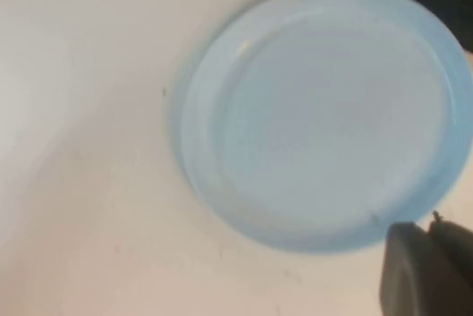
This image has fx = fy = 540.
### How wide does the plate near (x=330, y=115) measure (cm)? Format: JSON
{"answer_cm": 19.0}

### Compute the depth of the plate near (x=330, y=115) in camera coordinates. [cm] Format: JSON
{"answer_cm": 36.7}

